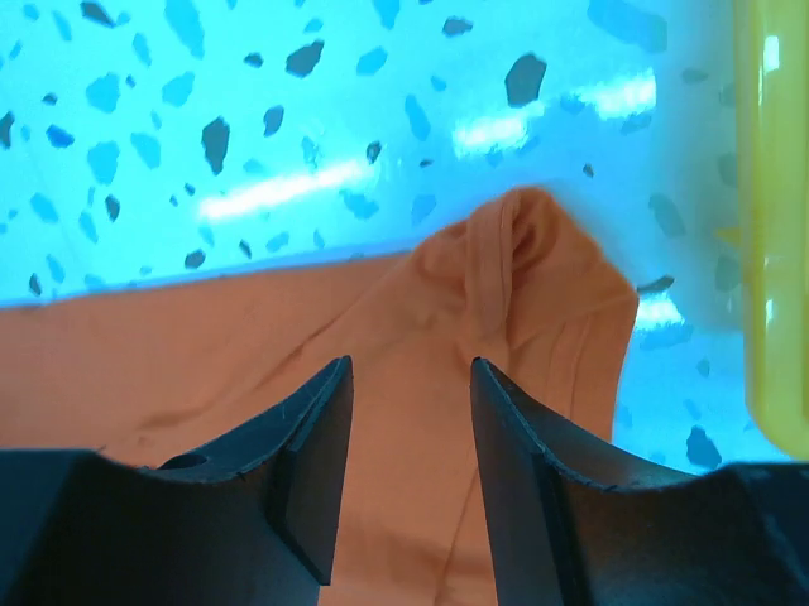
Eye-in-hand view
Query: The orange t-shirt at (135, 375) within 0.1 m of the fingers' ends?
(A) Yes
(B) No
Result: B
